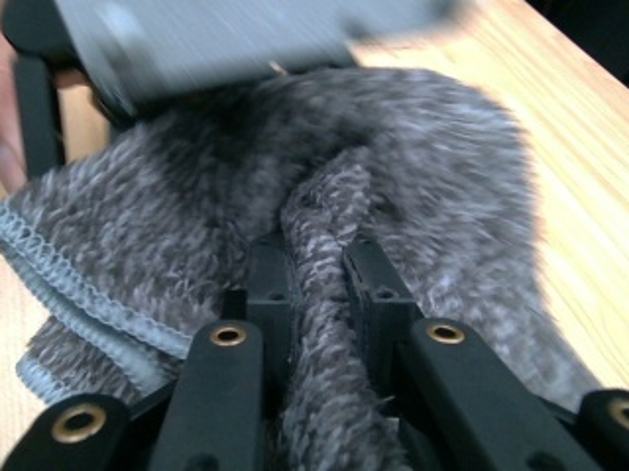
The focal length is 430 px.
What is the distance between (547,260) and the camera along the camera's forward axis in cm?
29.1

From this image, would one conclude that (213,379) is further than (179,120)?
No

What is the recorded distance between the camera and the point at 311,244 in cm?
10.0

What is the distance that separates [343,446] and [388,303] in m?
0.026

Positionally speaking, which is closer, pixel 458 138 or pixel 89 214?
pixel 89 214

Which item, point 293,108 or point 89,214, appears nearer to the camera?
point 89,214

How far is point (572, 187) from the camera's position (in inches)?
13.52

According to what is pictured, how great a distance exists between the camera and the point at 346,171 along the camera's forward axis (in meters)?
0.112

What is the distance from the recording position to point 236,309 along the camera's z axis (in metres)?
0.085

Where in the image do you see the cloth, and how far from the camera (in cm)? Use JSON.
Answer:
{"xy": [411, 165], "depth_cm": 11.9}

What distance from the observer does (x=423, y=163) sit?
0.120m

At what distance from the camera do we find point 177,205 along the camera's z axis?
9.9 centimetres

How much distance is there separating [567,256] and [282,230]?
258 mm

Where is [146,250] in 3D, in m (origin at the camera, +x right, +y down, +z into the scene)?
(-0.038, 0.003, 0.093)

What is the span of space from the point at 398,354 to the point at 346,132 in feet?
0.208

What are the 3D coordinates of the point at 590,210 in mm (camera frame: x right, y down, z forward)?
(202, -18, 332)

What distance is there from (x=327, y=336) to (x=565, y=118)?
1.315 ft

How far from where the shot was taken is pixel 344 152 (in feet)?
0.381
